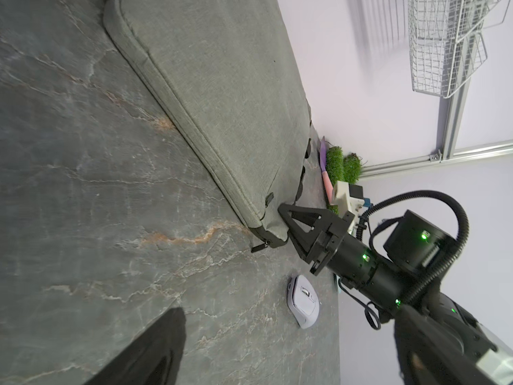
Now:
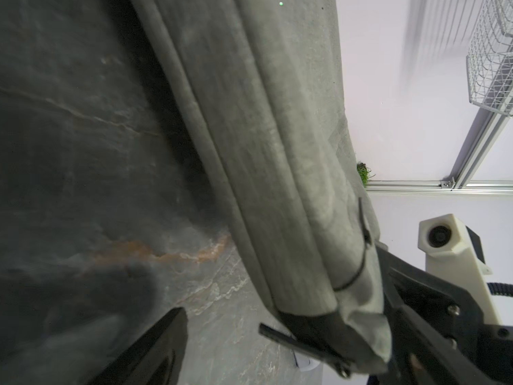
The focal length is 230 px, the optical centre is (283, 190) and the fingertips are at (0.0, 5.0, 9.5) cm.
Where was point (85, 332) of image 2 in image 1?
[144, 271]
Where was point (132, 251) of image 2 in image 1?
[158, 237]
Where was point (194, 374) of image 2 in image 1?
[202, 304]
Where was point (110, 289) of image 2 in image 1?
[151, 254]
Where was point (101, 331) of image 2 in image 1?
[150, 272]
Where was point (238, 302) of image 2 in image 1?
[229, 268]
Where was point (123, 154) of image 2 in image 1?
[147, 194]
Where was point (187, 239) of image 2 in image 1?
[186, 231]
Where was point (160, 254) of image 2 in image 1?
[172, 239]
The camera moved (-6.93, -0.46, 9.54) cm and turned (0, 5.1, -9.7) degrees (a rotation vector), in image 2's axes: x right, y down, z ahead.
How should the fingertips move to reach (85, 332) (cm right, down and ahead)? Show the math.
Match in image 1: (144, 271)
Lens distortion: small
Corrected for the turn = (144, 271) rotated by (0, -5.1, 9.7) degrees = (102, 248)
Disparity in y = 248 - 332 = -84 px
Pixels from centre = 248 - 190 = 58 px
Depth = (focal length · move down - pixels from centre · move ahead) / disparity = (230 · (-0.46) - 58 · 9.54) / (-84) = (-105.8 - 553.32) / (-84) = -659.12 / (-84) = 7.8 cm
Right of the camera ≈ -6.8 cm
Down from the camera ≈ 4.6 cm
Offset = (right, down, depth) - fingertips = (-6.8, 4.6, 7.8) - (0.0, 5.0, 9.5) = (-6.8, -0.4, -1.7) cm
Between the fingers? no
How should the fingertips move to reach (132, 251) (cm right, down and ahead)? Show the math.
Match in image 1: (158, 237)
Lens distortion: small
Corrected for the turn = (158, 237) rotated by (0, -5.1, 9.7) degrees = (123, 215)
Disparity in y = 215 - 251 = -36 px
Pixels from centre = 215 - 190 = 25 px
Depth = (focal length · move down - pixels from centre · move ahead) / disparity = (230 · (-0.46) - 25 · 9.54) / (-36) = (-105.8 - 238.5) / (-36) = -344.3 / (-36) = 9.6 cm
Right of the camera = (x - centre x) · depth / focal length = (132 - 283) · 9.6 / 230 = -6.3 cm
Down from the camera = (y - centre y) · depth / focal length = (251 - 190) · 9.6 / 230 = 2.5 cm
Offset = (right, down, depth) - fingertips = (-6.3, 2.5, 9.6) - (0.0, 5.0, 9.5) = (-6.3, -2.5, 0.1) cm
Between the fingers? no
